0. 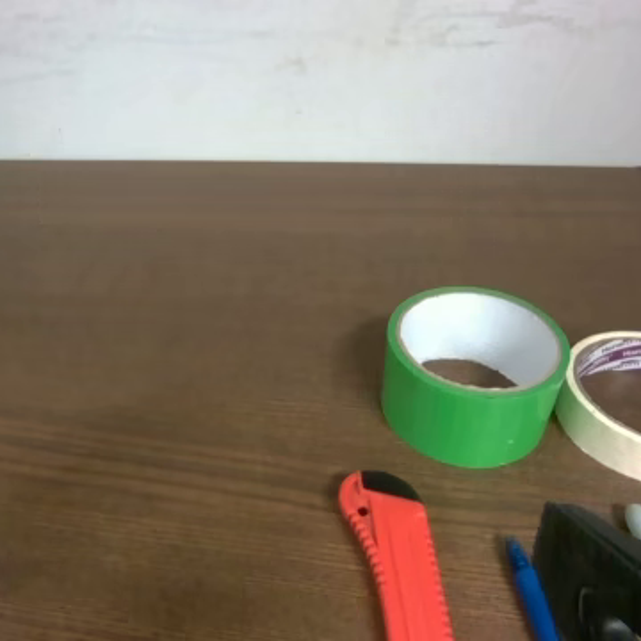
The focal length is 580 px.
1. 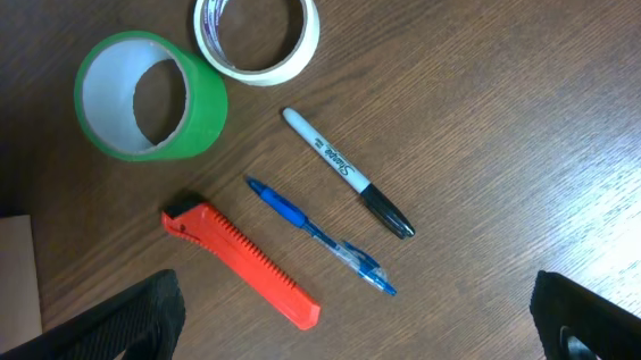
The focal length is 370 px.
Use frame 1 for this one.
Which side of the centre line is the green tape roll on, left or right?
left

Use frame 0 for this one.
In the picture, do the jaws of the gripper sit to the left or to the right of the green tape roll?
left

